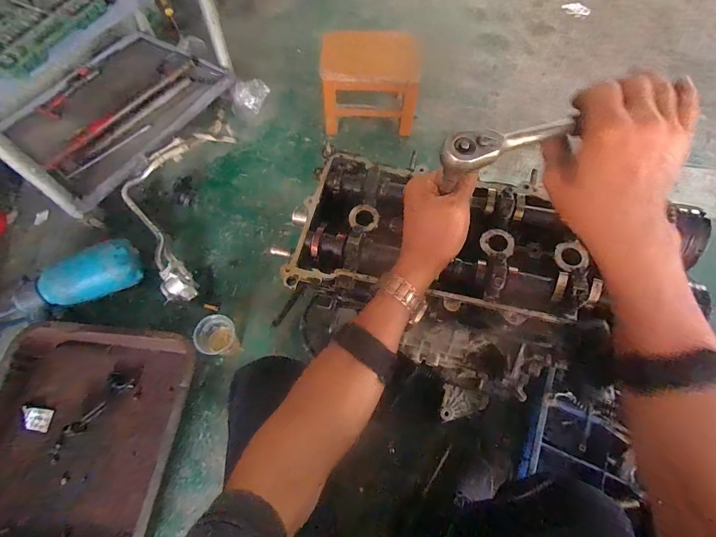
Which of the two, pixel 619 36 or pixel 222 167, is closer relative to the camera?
pixel 222 167

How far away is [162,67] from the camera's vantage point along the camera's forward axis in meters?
1.186

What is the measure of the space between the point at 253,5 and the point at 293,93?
0.473 meters

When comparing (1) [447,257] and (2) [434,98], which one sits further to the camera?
(2) [434,98]

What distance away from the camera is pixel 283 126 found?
1.271m

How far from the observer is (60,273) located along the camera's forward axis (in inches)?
32.40

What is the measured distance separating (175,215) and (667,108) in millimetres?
1099

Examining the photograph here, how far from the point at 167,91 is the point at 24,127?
1.379ft

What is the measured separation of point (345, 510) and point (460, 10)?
193.8cm

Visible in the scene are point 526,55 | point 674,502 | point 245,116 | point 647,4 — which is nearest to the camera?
point 674,502

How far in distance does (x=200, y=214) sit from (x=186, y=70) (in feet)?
1.557

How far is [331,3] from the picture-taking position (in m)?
1.594

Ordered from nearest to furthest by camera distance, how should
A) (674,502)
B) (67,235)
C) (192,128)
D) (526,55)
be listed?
(674,502) → (67,235) → (192,128) → (526,55)

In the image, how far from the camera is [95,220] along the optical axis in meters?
0.981

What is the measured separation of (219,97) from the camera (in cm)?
121.4

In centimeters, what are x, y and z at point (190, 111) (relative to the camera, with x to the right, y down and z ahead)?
(-54.0, -50.5, 112.5)

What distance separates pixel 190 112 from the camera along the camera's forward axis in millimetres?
1128

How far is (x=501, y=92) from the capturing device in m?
1.282

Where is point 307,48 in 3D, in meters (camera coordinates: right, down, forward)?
(-0.209, -0.917, 1.455)

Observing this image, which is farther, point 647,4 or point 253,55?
point 647,4

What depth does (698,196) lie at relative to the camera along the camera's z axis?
1190 millimetres

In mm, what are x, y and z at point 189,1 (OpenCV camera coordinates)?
(-625, -989, 1296)

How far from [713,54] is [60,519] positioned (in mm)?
2696
